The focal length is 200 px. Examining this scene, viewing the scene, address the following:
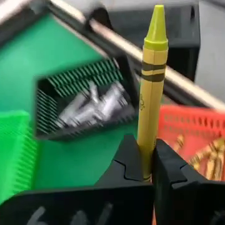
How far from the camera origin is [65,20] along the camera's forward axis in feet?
1.532

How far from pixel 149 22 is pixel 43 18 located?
0.458 metres

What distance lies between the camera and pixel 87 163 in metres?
0.301

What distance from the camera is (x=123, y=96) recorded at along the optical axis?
328mm

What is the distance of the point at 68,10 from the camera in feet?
1.561

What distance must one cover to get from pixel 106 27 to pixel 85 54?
3.65 inches

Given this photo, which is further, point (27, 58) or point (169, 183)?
point (27, 58)

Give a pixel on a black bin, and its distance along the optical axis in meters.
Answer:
(87, 107), 0.332 meters

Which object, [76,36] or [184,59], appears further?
[184,59]

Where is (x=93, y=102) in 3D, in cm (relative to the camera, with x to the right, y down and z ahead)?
(-2.9, -1.5, 32.5)

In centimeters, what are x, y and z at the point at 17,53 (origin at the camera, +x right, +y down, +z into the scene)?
(-20.9, -13.1, 46.3)

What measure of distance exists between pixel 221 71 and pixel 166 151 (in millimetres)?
1378

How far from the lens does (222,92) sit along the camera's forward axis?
1.176 meters

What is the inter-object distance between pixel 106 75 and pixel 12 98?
19.4cm

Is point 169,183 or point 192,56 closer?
point 169,183

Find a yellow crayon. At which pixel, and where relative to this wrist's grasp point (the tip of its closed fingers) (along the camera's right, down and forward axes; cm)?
(152, 81), offset (-0.3, -3.1, -3.3)

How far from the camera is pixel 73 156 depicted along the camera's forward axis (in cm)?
31.2

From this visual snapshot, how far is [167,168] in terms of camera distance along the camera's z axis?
0.223ft

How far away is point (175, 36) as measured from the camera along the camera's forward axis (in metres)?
0.738
